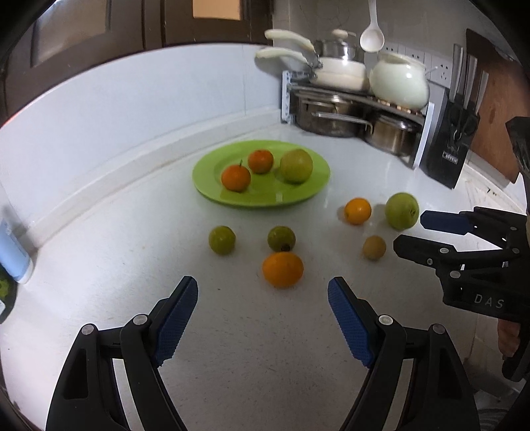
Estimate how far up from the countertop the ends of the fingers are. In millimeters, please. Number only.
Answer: 52
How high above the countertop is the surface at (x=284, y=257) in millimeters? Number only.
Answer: 27
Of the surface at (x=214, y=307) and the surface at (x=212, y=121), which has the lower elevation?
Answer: surface at (x=214, y=307)
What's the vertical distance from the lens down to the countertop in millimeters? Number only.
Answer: 167
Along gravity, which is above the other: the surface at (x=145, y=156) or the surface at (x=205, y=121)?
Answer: surface at (x=205, y=121)
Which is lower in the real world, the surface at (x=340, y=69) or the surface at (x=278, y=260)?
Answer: surface at (x=278, y=260)
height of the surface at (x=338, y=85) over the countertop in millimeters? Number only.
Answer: 144
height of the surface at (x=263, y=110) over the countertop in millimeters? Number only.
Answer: 50
